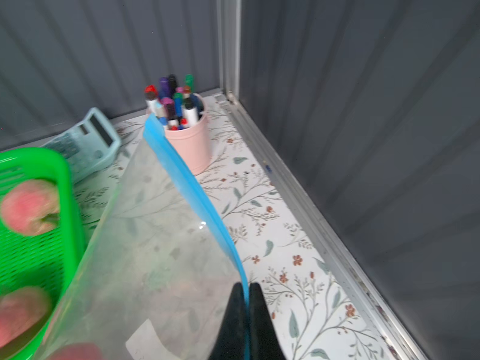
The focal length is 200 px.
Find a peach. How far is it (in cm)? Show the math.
Pixel: (30, 205)
Edge pixels: (29, 180), (29, 235)
Span in pixels = 235 - 180 = 55 px
True span ~ 7.4 cm
Depth = focal length * true span / span in pixels = 200 * 7.4 / 55 = 26.9 cm
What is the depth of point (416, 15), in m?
0.192
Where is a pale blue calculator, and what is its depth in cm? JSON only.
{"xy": [89, 144], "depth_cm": 39.4}
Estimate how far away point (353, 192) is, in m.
0.328
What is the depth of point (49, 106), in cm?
40.8
